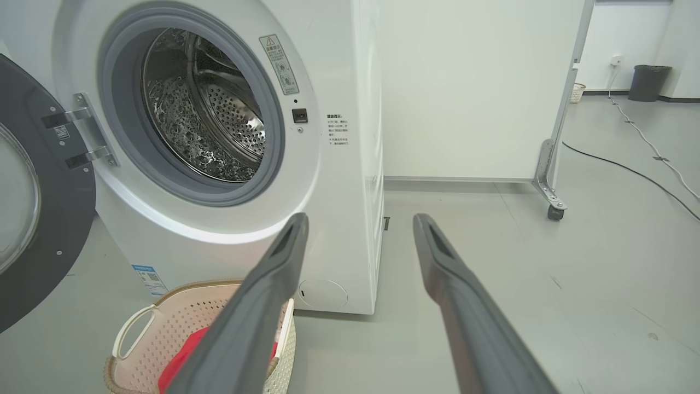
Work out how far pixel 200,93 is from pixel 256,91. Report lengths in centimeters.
48
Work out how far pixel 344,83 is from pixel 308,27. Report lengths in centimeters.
7
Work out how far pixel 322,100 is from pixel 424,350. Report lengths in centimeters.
49
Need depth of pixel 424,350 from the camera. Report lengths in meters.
0.52
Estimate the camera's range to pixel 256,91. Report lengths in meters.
0.37
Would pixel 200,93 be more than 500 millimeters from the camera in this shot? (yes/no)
Yes.
